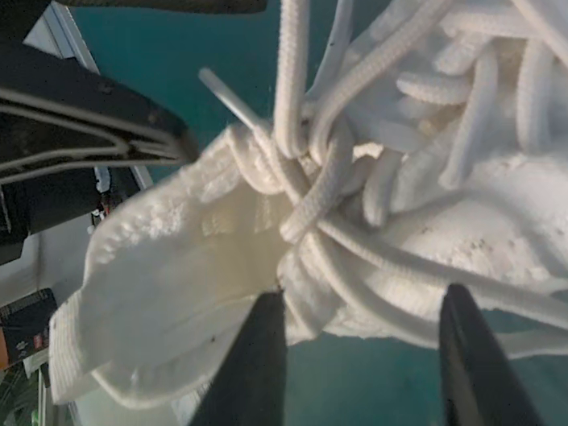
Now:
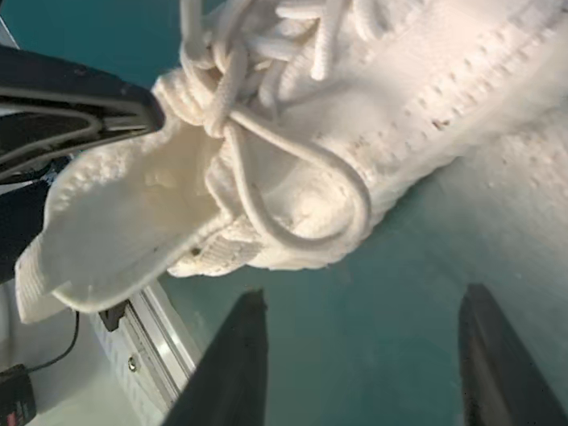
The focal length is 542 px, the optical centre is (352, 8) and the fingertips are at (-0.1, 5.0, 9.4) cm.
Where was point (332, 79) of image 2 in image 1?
[467, 185]
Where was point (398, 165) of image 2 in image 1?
[532, 283]
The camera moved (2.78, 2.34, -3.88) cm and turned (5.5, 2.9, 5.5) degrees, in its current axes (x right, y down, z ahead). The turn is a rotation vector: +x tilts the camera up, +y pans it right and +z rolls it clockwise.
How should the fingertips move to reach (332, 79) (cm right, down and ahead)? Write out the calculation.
Same point in image 1: (467, 185)
Lens distortion: small
With the camera's turn undone = (467, 185) rotated by (-5.5, -2.9, -5.5) degrees = (462, 231)
Shift in y = 231 − 79 = 152 px
Pixels from centre = 231 − 8 = 223 px
Depth = (focal length × move down − pixels from centre × move ahead) / shift = (542 × 2.34 − 223 × (-3.88)) / 152 = (1268.28 − (-865.24)) / 152 = 2133.52 / 152 = 14.0 cm
Right of the camera = (x − centre x) × depth / focal length = (332 − 352) × 14.0 / 542 = -0.5 cm
Down from the camera = (y − centre y) × depth / focal length = (79 − 8) × 14.0 / 542 = 1.8 cm
From the fingertips = (right, down, depth) − fingertips = (-0.5, 1.8, 14.0) − (-0.1, 5.0, 9.4) = (-0.4, -3.2, 4.6) cm
Would the fingertips close on that exact spot? no
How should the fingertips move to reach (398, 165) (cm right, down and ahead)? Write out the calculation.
Same point in image 1: (532, 283)
Lens distortion: small
With the camera's turn undone = (532, 283) rotated by (-5.5, -2.9, -5.5) degrees = (540, 328)
Shift in y = 328 − 165 = 163 px
Pixels from centre = 328 − 8 = 320 px
Depth = (focal length × move down − pixels from centre × move ahead) / shift = (542 × 2.34 − 320 × (-3.88)) / 163 = (1268.28 − (-1241.6)) / 163 = 2509.88 / 163 = 15.4 cm
Right of the camera ≈ 1.3 cm
Down from the camera ≈ 4.2 cm
From the fingertips = (right, down, depth) − fingertips = (1.3, 4.2, 15.4) − (-0.1, 5.0, 9.4) = (1.4, -0.8, 6.0) cm
Would the fingertips close on that exact spot? no
